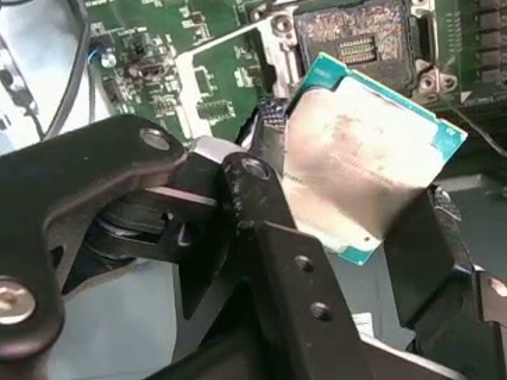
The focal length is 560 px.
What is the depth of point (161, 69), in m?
0.295
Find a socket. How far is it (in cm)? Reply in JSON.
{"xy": [362, 41], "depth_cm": 29.1}
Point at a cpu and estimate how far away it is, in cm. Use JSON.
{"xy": [362, 173], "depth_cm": 14.0}
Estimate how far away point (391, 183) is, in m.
0.142
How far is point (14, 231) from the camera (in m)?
0.069
